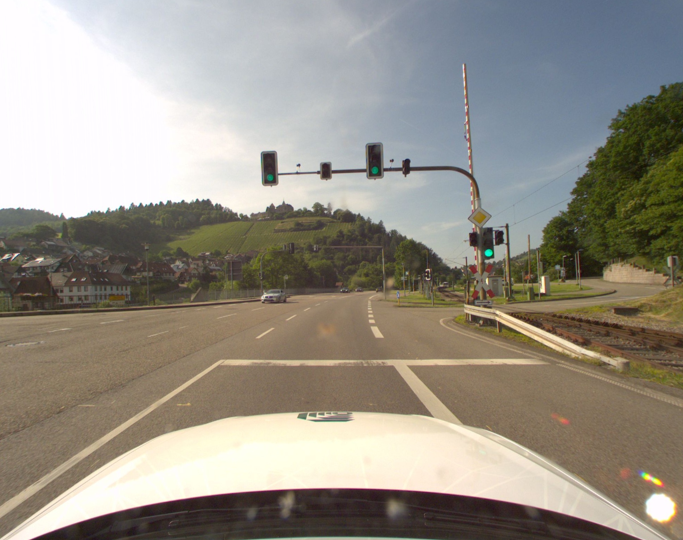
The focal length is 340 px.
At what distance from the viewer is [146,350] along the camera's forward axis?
7.76 meters

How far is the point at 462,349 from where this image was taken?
847 cm

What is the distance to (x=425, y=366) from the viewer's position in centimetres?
645

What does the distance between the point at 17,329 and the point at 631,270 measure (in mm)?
68917

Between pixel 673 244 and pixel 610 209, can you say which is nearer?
pixel 673 244

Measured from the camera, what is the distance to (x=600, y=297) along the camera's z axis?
102 ft

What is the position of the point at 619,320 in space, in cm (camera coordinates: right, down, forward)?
(1370, 250, 1762)

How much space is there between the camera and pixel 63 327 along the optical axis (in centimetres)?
1202

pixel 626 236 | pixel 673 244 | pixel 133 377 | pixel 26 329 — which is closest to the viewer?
pixel 133 377

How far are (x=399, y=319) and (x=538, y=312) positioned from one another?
33.0 ft

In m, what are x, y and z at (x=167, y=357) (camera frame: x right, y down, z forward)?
(-3.77, 1.87, 6.94)

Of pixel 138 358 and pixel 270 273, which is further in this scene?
pixel 270 273

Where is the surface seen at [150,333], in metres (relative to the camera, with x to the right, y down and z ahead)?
(-6.27, 2.05, 10.47)

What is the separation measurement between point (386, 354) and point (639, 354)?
6.37 metres

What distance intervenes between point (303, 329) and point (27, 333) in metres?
9.09

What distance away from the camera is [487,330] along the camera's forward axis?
11.4 meters

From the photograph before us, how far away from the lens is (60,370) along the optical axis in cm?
575

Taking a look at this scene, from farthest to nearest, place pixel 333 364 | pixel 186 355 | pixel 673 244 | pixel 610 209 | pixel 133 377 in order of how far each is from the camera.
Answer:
pixel 610 209 → pixel 673 244 → pixel 186 355 → pixel 333 364 → pixel 133 377

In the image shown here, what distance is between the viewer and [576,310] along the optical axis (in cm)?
2064

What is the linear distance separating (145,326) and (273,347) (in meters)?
7.17

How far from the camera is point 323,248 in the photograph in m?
38.5

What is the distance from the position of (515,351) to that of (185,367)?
24.1 ft
